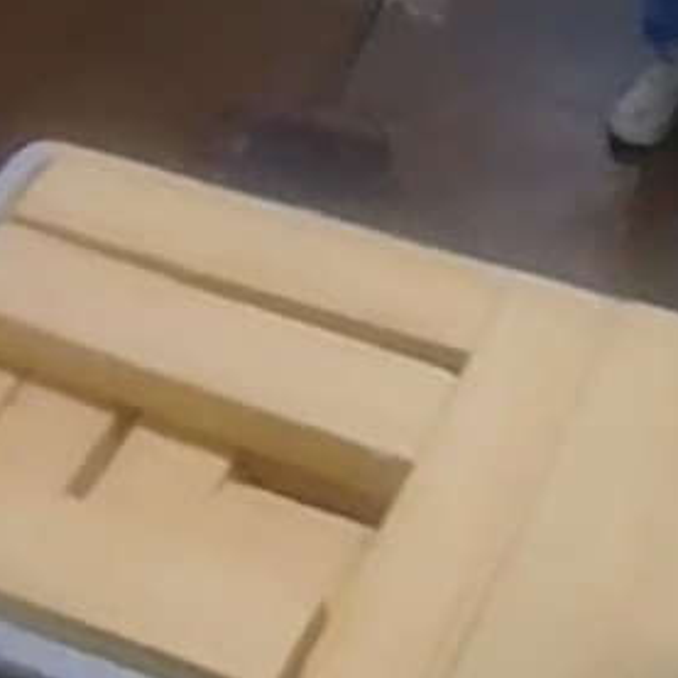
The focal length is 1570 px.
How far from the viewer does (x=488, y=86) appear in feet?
7.562

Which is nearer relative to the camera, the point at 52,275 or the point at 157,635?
the point at 157,635

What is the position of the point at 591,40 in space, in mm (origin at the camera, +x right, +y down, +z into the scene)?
(361, -428, 2253)

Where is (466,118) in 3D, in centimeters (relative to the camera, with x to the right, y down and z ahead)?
(18.7, -32.4, 231.2)

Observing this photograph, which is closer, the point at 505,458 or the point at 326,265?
the point at 505,458

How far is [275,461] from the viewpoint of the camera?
1.016 metres

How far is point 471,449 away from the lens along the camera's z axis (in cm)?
97.1

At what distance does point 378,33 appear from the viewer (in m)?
2.300

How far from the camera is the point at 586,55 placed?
225.4cm

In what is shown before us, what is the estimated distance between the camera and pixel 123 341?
1.075 m

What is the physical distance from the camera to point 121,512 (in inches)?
39.76

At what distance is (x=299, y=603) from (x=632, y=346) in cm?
27.8

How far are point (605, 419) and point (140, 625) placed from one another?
308 mm

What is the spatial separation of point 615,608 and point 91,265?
0.441 m

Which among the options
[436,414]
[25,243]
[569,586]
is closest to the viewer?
[569,586]

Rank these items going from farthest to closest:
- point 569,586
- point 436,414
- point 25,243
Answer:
point 25,243
point 436,414
point 569,586

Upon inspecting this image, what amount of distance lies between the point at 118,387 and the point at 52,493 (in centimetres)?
9.7

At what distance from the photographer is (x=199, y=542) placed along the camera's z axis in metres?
0.981

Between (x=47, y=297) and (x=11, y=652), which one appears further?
(x=47, y=297)

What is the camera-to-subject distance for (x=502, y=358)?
1012mm

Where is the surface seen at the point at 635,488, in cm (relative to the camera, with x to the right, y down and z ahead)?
(17.4, 8.8, 92.7)

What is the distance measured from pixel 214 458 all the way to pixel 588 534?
263 mm

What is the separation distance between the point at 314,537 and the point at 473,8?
1484mm
